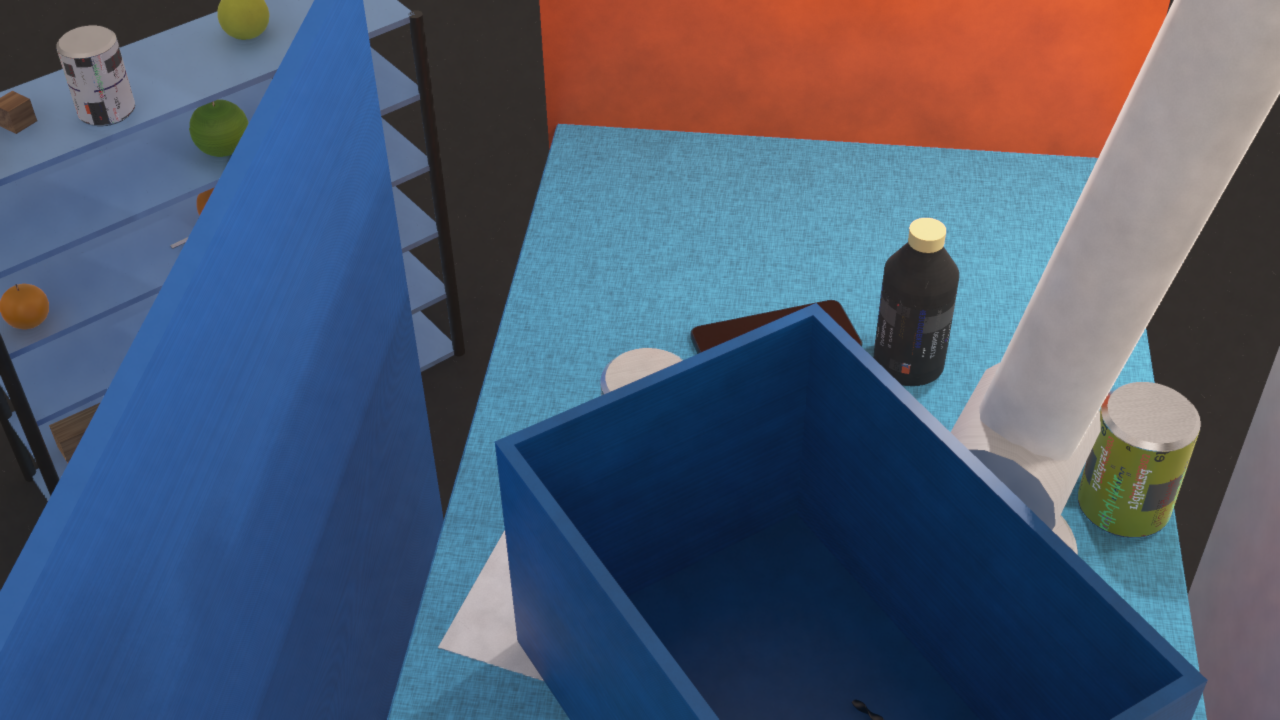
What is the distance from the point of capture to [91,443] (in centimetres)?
109.8

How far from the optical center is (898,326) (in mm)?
1333

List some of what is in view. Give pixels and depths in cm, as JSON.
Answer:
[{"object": "can", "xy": [1138, 459], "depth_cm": 118.2}]

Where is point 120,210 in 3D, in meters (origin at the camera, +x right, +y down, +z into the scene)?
(-0.703, -0.202, 2.111)

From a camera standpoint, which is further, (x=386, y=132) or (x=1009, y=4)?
(x=386, y=132)

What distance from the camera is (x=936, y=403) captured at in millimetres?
1359

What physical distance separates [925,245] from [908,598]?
305 millimetres

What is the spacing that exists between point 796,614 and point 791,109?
625mm

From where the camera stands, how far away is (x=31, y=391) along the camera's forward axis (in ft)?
7.325

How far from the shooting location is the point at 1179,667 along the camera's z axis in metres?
0.893

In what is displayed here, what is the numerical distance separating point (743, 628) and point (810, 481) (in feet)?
0.417

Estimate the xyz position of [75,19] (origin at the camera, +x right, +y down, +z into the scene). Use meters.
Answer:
(-1.256, -0.758, 3.472)

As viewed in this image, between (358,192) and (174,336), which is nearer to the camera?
(174,336)

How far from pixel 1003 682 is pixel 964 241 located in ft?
1.846

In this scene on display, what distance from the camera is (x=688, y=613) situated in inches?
47.01

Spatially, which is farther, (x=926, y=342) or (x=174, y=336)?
(x=926, y=342)

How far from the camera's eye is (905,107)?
160.0cm

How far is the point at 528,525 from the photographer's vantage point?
1.033 m
